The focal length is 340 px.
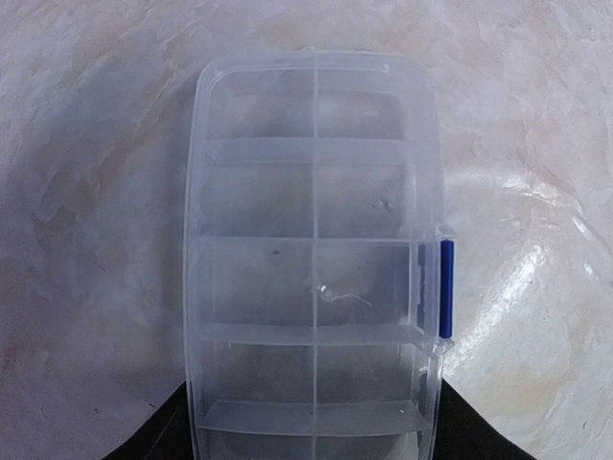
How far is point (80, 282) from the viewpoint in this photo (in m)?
0.100

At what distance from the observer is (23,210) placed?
10.2 centimetres

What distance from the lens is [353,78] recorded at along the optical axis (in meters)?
0.109

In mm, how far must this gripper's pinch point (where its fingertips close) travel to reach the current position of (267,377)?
15

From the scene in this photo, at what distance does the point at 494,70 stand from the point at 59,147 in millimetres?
175

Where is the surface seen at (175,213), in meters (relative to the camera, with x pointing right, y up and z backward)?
(-0.042, 0.006, -0.103)

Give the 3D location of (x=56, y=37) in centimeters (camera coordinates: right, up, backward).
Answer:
(-11.8, 9.1, -11.0)

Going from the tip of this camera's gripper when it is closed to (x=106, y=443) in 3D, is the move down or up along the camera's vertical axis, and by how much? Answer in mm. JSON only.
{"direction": "down", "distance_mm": 29}

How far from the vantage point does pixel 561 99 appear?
0.365 feet

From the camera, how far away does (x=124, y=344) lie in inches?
3.88

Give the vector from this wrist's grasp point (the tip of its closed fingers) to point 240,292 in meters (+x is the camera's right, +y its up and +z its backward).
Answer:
(-0.021, 0.032, -0.005)

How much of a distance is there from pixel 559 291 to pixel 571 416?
0.192 ft

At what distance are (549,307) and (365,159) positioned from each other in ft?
0.291

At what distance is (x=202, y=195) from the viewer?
101mm

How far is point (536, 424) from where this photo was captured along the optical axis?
0.321 ft

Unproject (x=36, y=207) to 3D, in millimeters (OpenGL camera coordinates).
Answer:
(-105, 9, -102)

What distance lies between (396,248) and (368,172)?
0.025 m

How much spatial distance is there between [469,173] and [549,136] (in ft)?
0.151

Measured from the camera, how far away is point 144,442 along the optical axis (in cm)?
5.8

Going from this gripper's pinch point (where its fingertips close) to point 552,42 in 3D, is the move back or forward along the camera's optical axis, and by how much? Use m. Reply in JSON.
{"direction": "forward", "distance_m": 0.020}

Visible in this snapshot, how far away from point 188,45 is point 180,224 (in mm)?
68

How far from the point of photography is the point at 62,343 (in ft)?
0.321
